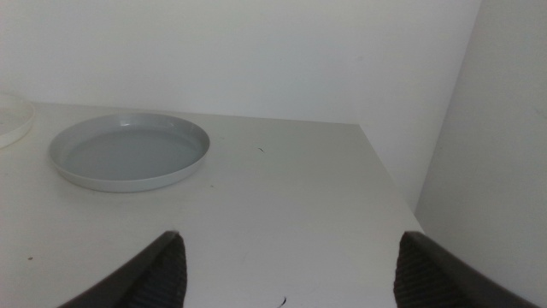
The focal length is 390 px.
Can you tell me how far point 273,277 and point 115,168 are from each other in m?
0.24

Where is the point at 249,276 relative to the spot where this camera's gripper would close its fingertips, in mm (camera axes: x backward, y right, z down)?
(-214, -28, 74)

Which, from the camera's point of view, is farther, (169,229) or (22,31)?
(22,31)

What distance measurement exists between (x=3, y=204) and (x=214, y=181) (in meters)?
0.21

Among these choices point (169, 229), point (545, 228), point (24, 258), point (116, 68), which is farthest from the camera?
point (116, 68)

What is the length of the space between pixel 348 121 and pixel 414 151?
0.468 ft

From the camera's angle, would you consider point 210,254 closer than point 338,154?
Yes

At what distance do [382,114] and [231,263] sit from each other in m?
0.43

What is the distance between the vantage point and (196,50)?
0.60 m

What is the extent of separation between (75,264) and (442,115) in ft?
1.97

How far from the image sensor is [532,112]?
0.48 metres

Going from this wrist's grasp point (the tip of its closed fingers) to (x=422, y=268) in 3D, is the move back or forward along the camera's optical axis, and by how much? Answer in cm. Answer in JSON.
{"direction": "back", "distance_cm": 1.9}

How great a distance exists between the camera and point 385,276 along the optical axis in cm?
34.9

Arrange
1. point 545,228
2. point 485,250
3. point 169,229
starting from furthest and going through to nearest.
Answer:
point 485,250
point 545,228
point 169,229

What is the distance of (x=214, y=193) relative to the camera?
439 millimetres

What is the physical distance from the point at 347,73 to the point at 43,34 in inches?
18.54

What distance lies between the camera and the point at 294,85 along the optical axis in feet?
2.09

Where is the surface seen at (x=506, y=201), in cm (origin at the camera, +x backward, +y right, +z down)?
(-51.7, 30.9, 6.4)

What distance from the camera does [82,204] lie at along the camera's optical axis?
1.294ft

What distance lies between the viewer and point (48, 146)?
0.49 metres

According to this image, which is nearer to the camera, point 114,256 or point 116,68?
point 114,256

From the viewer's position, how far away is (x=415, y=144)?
704 millimetres

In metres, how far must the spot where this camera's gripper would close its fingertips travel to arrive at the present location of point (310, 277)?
0.23

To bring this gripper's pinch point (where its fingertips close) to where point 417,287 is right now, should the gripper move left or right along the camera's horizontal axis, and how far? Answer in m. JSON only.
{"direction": "right", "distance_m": 0.032}

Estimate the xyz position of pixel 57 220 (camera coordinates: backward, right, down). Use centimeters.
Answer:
(-36.9, -20.5, 6.4)

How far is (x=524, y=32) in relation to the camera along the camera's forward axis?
1.642ft

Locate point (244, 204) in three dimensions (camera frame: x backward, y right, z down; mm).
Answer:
(-427, -33, 56)
